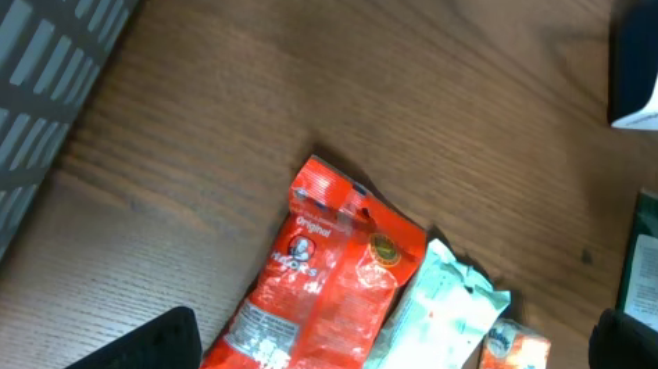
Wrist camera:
Guess how far the red stick packet at pixel 292,351 is from the lens. Measure in centimetres. 29.7 centimetres
Would a 11 centimetres advance of the TCP along its approach vector fall short of the small orange box at pixel 517,347? Yes
How far above or below the gripper's pointing line is the red stick packet at pixel 292,351 in the wrist camera image? Measure in centimetres. 16.4 centimetres down
Left of the end effector or right of it, where's the small orange box at pixel 517,347? Right
Does the red stick packet at pixel 292,351 appear on the left or right relative to the tool tip? Left
